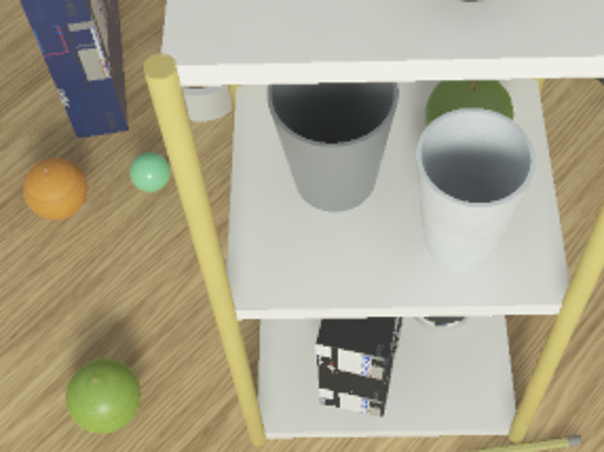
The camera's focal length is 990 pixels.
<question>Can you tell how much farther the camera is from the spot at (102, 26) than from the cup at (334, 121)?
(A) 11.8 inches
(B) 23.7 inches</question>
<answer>(A)</answer>
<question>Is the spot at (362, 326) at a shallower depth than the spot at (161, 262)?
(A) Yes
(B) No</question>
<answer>(A)</answer>
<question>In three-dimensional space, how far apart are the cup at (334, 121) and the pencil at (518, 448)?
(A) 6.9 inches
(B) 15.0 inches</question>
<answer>(B)</answer>
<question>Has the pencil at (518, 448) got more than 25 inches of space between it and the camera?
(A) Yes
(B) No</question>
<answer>(A)</answer>
